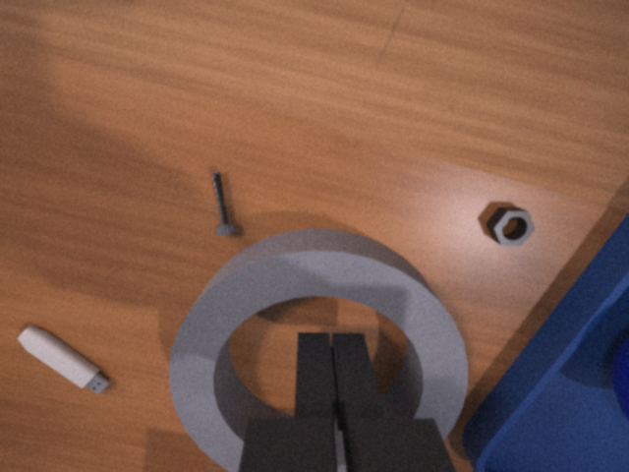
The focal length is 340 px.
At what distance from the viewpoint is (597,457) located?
0.531 ft

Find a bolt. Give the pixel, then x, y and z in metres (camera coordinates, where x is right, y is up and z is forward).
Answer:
(222, 210), at (-0.033, 0.009, 0.124)

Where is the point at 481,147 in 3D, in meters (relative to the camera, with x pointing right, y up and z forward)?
(0.059, 0.031, 0.122)

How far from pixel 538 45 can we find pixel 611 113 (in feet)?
0.118

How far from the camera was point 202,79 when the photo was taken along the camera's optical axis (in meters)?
0.115

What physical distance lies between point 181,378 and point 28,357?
0.267 feet

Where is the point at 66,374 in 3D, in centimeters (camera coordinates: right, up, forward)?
(-10.5, -5.8, 14.5)

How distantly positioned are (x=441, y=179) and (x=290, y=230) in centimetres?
5.9

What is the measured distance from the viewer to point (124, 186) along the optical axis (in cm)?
12.6

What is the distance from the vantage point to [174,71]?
115 millimetres

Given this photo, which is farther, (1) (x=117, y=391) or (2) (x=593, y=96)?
(1) (x=117, y=391)

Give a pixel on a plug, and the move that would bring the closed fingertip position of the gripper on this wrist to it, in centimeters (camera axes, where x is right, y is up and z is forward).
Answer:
[62, 359], offset (-11.1, -1.0, 1.5)

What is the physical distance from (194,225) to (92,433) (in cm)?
11.8

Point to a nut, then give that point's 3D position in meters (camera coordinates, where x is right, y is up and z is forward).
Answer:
(519, 230), at (0.076, 0.002, 0.127)

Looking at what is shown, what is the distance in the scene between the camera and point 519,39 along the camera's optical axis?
0.111 m

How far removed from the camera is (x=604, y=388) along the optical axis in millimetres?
149

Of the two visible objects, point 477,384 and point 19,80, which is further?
point 477,384

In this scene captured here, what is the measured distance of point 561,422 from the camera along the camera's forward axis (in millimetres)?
155

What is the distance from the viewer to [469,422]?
0.519 ft
